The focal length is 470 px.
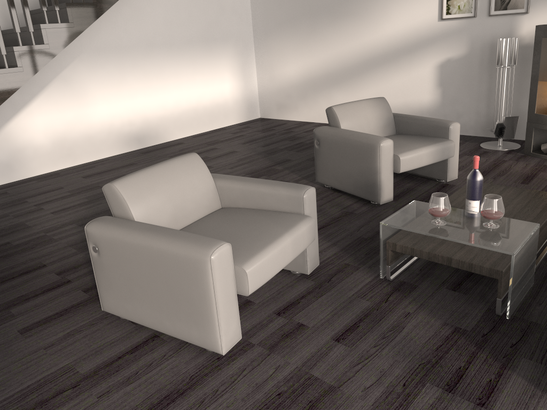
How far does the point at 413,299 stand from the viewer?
2.45m

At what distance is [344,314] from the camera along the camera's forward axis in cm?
237

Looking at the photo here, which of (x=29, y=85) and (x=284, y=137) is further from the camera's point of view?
(x=284, y=137)

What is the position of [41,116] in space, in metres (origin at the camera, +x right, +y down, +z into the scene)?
(-2.64, -0.80, 5.38)

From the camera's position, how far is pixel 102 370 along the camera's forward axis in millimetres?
2100

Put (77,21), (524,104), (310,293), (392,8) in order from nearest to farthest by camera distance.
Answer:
(310,293)
(77,21)
(524,104)
(392,8)

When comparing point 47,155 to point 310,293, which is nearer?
point 310,293

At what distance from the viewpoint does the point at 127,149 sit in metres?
6.25

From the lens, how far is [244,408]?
1827mm

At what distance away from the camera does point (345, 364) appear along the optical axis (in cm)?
202

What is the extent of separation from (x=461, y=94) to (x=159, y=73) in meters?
3.90

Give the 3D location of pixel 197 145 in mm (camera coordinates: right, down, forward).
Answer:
(-1009, -550, 6318)

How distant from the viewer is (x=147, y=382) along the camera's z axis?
200 centimetres

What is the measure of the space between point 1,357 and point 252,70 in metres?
6.17

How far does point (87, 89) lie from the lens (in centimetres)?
572

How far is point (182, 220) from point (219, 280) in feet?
2.35

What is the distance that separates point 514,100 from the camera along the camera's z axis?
5263 mm

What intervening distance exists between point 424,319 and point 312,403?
76cm

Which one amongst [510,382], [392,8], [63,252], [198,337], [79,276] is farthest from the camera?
[392,8]

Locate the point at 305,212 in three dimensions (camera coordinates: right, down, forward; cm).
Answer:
(17, 14, 260)

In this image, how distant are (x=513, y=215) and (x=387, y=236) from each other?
78 centimetres

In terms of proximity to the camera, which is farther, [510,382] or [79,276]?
[79,276]

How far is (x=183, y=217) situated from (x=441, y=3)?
4.42m
